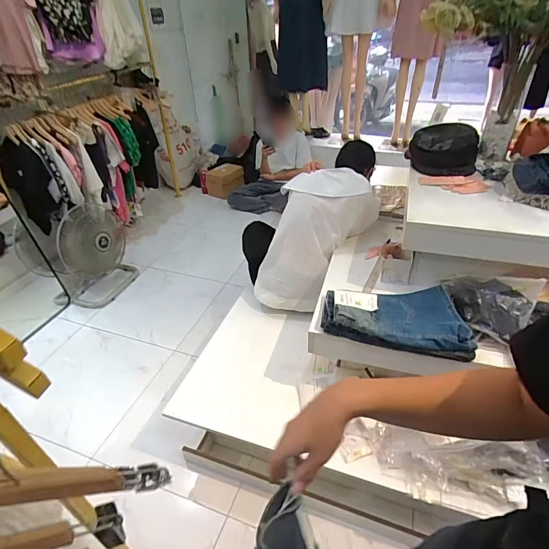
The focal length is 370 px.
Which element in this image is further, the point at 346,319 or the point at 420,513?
the point at 420,513

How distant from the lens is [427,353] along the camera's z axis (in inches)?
40.90

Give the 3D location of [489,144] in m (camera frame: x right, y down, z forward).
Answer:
(0.757, -0.456, 1.317)

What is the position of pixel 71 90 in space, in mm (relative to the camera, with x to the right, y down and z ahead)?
(-1168, -1058, 2150)

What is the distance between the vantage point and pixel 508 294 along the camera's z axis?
41.79 inches

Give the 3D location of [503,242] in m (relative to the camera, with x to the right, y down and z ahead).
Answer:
(0.654, -0.092, 1.070)

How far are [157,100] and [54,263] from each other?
51.47 inches

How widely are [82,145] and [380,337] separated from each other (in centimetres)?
191.0

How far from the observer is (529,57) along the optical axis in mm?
1194

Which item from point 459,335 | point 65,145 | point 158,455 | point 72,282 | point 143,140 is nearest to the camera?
point 459,335

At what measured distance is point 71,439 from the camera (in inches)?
59.51

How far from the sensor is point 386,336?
3.478 feet

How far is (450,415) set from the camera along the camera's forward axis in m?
0.433

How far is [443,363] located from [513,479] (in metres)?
0.348

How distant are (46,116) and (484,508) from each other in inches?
100.02

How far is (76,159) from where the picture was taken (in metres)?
2.031

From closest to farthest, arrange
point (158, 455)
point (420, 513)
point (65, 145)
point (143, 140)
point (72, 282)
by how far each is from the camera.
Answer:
point (420, 513) → point (158, 455) → point (65, 145) → point (72, 282) → point (143, 140)

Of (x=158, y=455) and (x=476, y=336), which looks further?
(x=158, y=455)

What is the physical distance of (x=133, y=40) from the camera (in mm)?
2296

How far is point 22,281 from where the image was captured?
7.633ft

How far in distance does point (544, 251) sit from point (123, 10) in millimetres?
2471

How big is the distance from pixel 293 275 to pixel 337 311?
45.6 centimetres

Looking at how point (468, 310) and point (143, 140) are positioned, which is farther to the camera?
point (143, 140)
